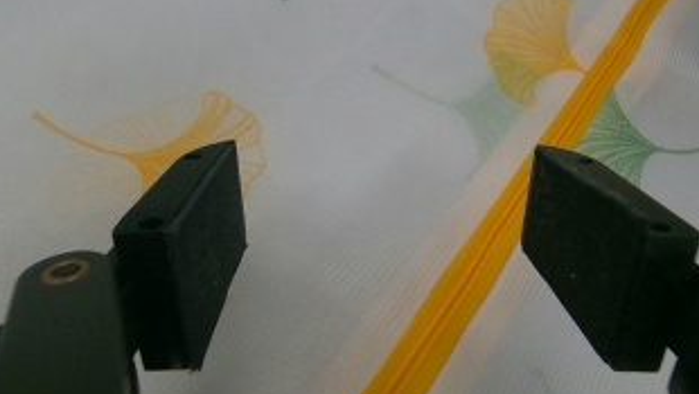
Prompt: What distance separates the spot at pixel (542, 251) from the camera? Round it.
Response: around 10cm

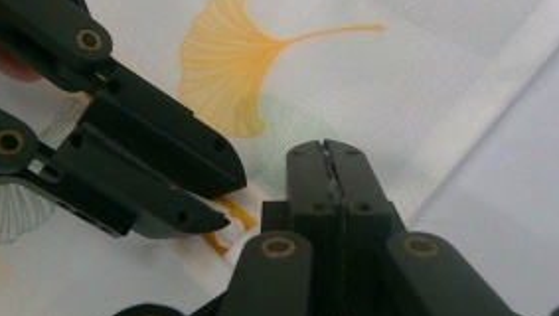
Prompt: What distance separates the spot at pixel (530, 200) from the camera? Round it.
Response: around 10cm

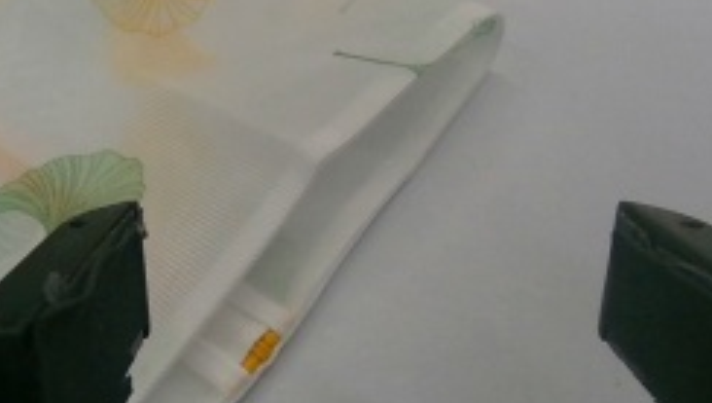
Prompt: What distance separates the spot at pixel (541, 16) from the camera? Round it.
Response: around 26cm

